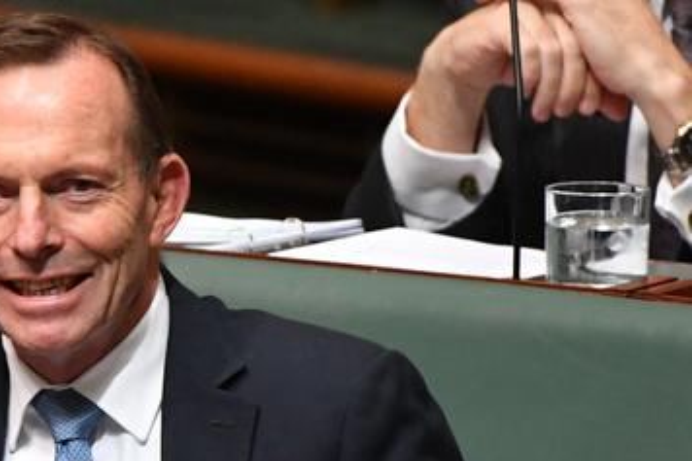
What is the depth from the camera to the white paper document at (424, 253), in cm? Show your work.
Edge pixels: (277, 251), (539, 277)
Physical size parallel to the image plane ≈ 18.3 cm
Size in pixels = sqrt((539 - 277)^2 + (277 - 251)^2) = 263 px
Focal length ≈ 13020 px
Distance from the camera = focal length * physical size / size in pixels = 13020 * 18.3 / 263 = 906.0 cm
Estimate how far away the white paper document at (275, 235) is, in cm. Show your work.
Edge pixels: (174, 227), (359, 233)
Physical size parallel to the image plane ≈ 12.9 cm
Size in pixels = sqrt((359 - 174)^2 + (233 - 227)^2) = 185 px
Distance from the camera = focal length * physical size / size in pixels = 13020 * 12.9 / 185 = 907.9 cm
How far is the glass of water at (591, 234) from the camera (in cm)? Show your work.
Edge pixels: (544, 234), (649, 234)
Physical size parallel to the image plane ≈ 7.2 cm
Size in pixels = 649 - 544 = 105 px
Distance from the camera = focal length * physical size / size in pixels = 13020 * 7.2 / 105 = 892.8 cm
